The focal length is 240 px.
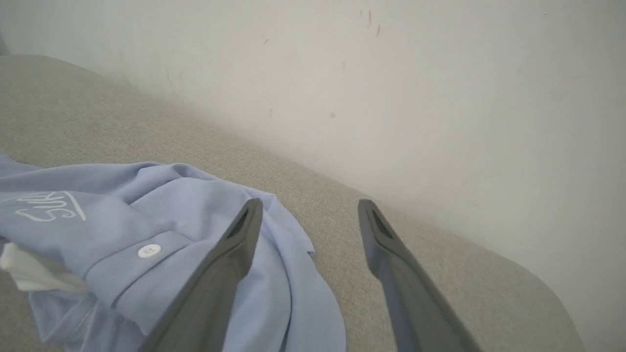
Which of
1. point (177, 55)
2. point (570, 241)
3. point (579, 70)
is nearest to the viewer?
point (579, 70)

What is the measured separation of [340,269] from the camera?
25.1 cm

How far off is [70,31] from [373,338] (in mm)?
947

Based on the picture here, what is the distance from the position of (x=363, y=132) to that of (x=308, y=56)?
0.504 ft

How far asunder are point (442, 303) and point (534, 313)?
0.32 meters

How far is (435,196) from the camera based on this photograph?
0.43 m

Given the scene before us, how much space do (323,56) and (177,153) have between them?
268 millimetres

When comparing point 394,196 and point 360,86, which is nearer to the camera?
point 360,86

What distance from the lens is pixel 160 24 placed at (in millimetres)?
467

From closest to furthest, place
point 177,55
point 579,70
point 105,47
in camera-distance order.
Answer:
point 579,70 → point 177,55 → point 105,47

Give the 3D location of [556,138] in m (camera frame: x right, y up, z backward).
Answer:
(0.338, 0.078, -0.322)

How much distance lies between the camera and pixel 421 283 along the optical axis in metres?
0.07

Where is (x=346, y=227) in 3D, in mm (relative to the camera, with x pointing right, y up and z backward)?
(42, -42, -302)

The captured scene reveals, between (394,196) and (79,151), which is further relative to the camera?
(394,196)

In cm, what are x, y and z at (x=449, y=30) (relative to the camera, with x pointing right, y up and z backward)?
(17.7, 21.4, -30.6)

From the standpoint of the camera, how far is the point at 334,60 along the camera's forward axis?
1.246 ft

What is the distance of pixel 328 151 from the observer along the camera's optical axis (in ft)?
1.55

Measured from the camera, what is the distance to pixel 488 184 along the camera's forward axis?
15.32 inches

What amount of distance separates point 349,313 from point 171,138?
34.4cm

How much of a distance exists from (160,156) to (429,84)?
390mm

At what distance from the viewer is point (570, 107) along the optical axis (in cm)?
29.8

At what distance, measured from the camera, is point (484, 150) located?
36.5 centimetres

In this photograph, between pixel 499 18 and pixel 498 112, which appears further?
pixel 498 112
